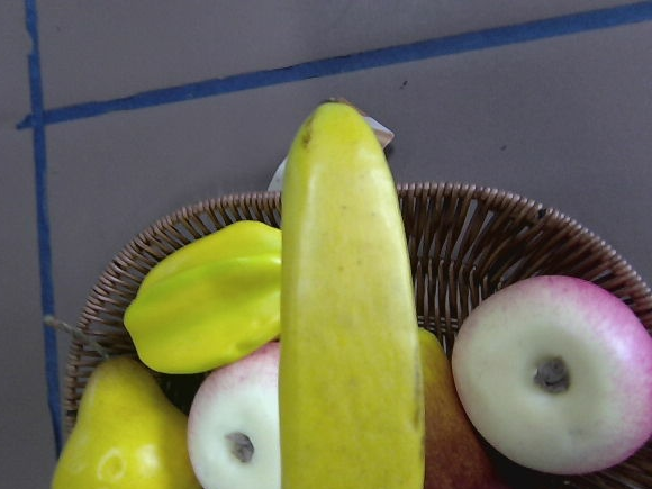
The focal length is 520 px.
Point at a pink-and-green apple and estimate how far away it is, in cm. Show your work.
Location: (553, 353)
Edges: (551, 275), (551, 472)
Size in the image = 472 - 275 = 197 px
Real size ≈ 7.9 cm
Depth = focal length * real size / size in the image = 520 * 7.9 / 197 = 20.9 cm
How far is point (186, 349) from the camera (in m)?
0.251
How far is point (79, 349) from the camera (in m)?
0.295
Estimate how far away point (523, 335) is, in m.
0.202
